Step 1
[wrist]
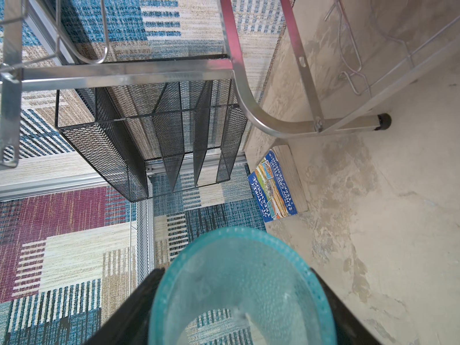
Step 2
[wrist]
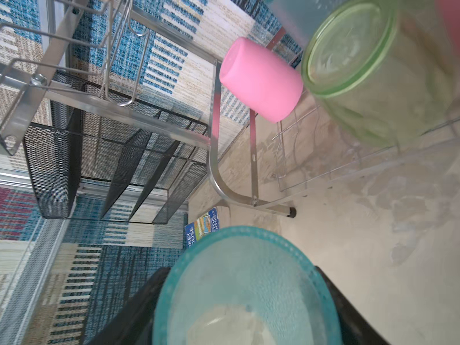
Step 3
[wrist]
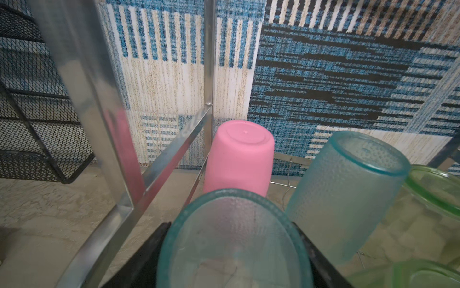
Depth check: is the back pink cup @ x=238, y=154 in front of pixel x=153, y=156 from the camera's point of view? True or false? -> true
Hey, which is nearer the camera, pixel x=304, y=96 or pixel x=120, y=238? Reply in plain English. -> It looks like pixel x=120, y=238 is nearer.
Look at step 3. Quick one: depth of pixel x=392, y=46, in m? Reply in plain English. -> 0.249 m or so.
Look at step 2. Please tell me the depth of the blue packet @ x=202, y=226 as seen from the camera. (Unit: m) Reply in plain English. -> It's 0.518 m away.
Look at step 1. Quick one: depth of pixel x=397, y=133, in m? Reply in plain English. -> About 0.192 m.
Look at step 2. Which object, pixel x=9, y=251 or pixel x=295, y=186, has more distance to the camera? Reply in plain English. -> Pixel x=9, y=251 is deeper.
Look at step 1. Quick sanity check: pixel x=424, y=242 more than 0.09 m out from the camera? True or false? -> true
